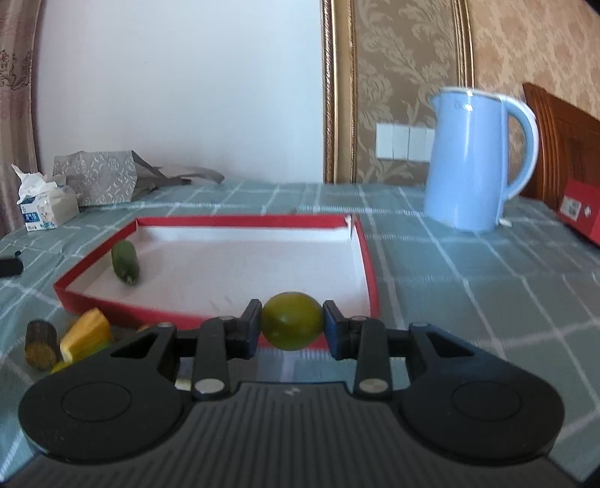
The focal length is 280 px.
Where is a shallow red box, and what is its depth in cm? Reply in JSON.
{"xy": [369, 270], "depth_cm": 24.1}
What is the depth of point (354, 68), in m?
0.58
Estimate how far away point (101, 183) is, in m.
0.53
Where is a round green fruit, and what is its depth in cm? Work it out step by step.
Location: (293, 320)
Edges: (292, 291), (292, 350)
Apparent span = 350 - 291 = 59 px
Physical span ≈ 2.8 cm
Depth = focal length * physical span / apparent span = 280 * 2.8 / 59 = 13.3 cm
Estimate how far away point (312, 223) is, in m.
0.35
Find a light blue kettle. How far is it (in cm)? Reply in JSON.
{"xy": [468, 161], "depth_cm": 36.8}
